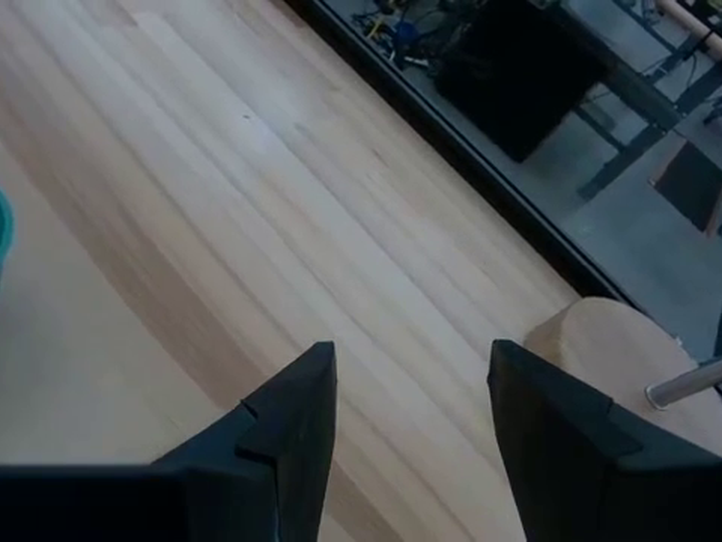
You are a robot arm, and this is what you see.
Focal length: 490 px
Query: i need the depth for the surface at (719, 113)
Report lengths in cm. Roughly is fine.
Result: 305 cm
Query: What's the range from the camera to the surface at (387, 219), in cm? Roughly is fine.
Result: 32 cm
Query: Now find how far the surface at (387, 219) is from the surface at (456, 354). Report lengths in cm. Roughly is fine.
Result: 10 cm
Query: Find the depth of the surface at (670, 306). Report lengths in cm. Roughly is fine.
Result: 221 cm
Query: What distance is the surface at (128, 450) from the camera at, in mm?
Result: 178 mm
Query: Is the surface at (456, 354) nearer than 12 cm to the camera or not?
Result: No
